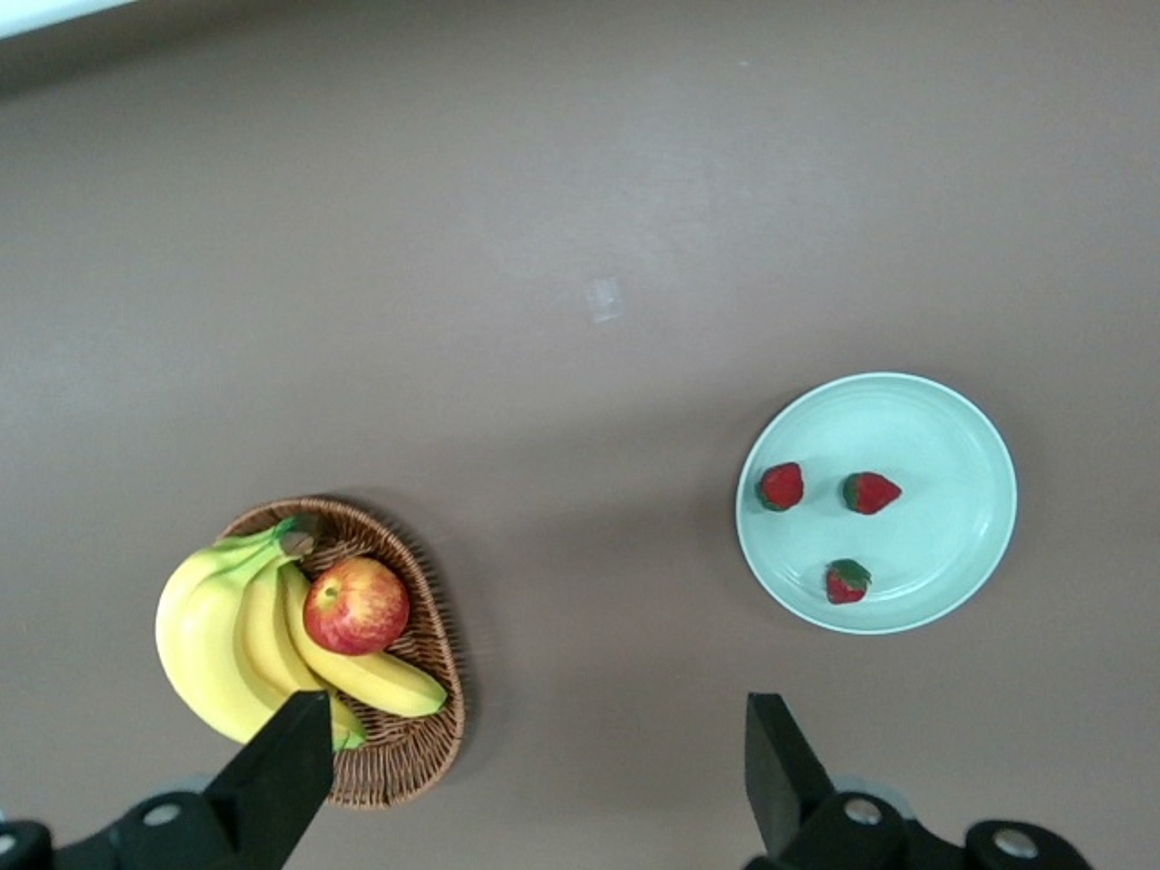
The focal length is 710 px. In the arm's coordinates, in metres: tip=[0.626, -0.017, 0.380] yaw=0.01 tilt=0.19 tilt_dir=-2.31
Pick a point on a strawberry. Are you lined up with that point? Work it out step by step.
Strawberry: pixel (867, 490)
Where the gripper would land: (635, 412)
Error right in the picture ≈ 0.167 m
Error up in the picture ≈ -0.051 m
Picture right, in the arm's axes = (cos(yaw), sin(yaw)) = (cos(0.01), sin(0.01)) = (1.000, 0.010)
Picture up, in the arm's axes = (-sin(yaw), cos(yaw)) = (-0.010, 1.000)
Move = error right × picture right + error up × picture up = 0.167 × (1.000, 0.010) + (-0.051) × (-0.010, 1.000) = (0.168, -0.049) m
Goal = tip + move = (0.626, -0.017) + (0.168, -0.049) = (0.794, -0.066) m
Length of the move = √(0.168² + (-0.049)²) = 0.175 m
Lined up (within 0.02 m)? 0.175 ≥ 0.02, so no
